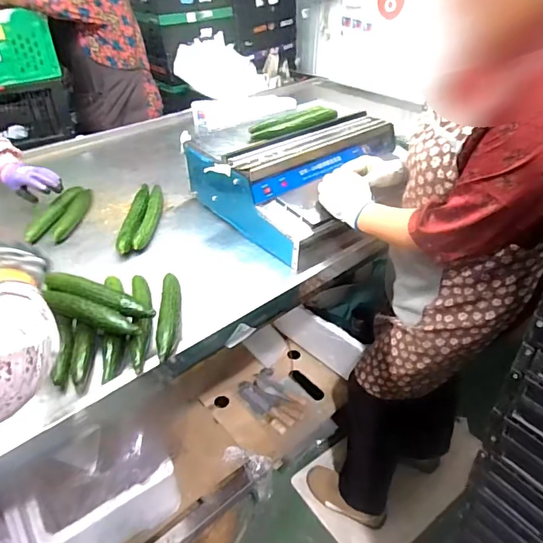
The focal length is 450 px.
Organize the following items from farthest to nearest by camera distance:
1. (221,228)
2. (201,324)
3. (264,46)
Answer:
(264,46)
(221,228)
(201,324)

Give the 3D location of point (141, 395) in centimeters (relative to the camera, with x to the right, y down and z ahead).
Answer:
(-35.0, 33.6, 120.5)

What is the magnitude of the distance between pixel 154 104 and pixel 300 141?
3.164 feet

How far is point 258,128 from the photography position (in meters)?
1.090

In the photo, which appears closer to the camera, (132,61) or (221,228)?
(221,228)

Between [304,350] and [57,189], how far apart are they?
911mm

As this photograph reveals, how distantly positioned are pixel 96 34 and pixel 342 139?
1.019 m

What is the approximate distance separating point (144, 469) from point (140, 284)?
1.589 feet

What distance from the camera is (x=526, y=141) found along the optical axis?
62.3 centimetres

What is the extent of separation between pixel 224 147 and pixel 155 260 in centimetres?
30.8

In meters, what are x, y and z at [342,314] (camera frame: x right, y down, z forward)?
(0.238, 0.142, 1.486)

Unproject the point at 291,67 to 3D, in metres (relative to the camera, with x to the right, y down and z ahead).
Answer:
(0.105, -1.090, 2.382)

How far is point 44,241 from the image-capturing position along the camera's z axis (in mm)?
1055

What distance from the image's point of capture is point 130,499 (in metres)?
1.021

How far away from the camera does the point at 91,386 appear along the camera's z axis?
734 mm

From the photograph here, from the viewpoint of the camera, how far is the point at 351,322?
1.361m

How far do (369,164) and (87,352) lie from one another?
2.296 ft

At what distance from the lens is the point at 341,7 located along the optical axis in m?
1.912

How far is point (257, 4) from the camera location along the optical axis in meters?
2.156

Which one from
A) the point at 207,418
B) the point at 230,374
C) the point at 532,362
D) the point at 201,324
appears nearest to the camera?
the point at 532,362

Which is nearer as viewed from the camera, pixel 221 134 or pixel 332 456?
pixel 221 134

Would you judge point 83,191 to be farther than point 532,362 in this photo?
Yes

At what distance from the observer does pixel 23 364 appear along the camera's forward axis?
0.457 metres
